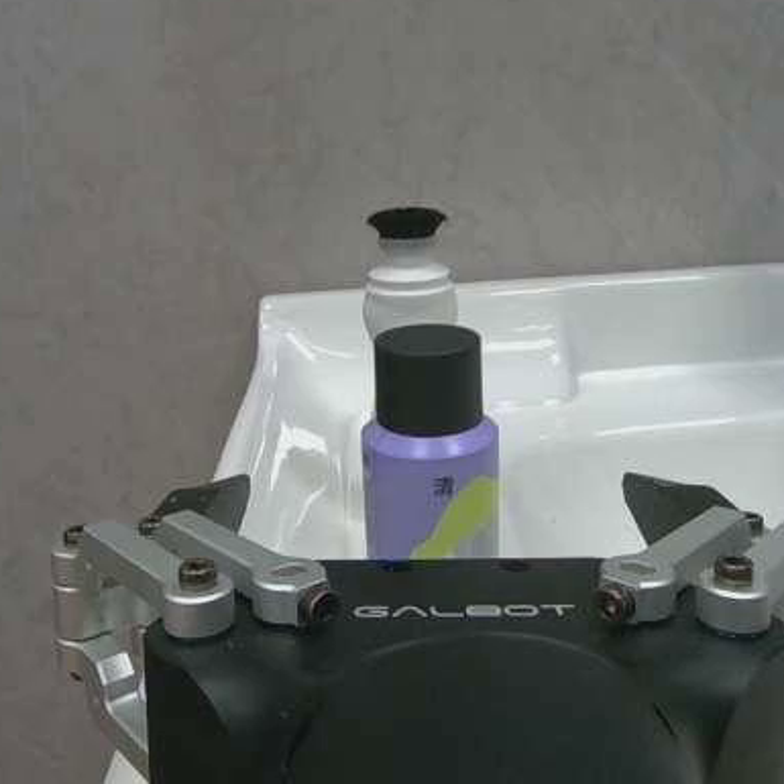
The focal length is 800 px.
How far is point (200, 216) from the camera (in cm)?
56.3
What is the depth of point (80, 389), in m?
0.584
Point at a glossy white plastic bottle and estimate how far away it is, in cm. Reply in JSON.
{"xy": [408, 294], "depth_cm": 35.1}
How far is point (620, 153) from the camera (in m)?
0.575
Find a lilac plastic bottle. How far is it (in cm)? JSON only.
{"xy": [432, 489], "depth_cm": 24.1}
